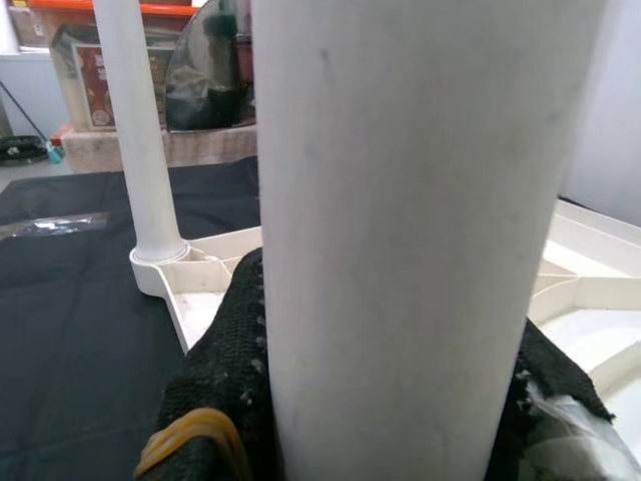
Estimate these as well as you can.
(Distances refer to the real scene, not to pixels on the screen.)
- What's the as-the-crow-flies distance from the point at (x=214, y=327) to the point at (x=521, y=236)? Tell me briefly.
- Straight-line distance, the point at (x=214, y=327) to the point at (x=521, y=236): 5cm.
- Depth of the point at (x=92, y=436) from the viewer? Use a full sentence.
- The distance between the lens and the point at (x=92, y=436) is 23cm.
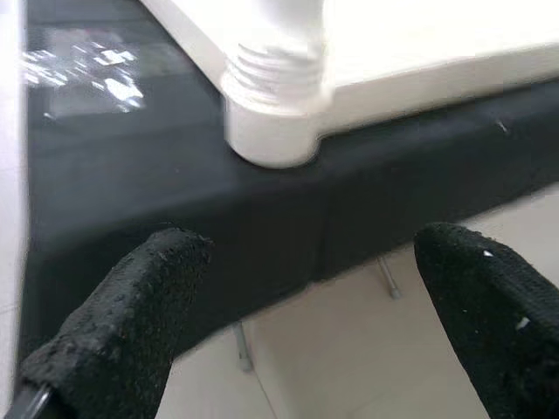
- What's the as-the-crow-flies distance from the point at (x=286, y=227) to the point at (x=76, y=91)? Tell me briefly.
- Straight-line distance, the point at (x=286, y=227) to the point at (x=76, y=91): 19cm.
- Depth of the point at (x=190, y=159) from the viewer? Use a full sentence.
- The distance between the lens and the point at (x=190, y=159) is 24cm.
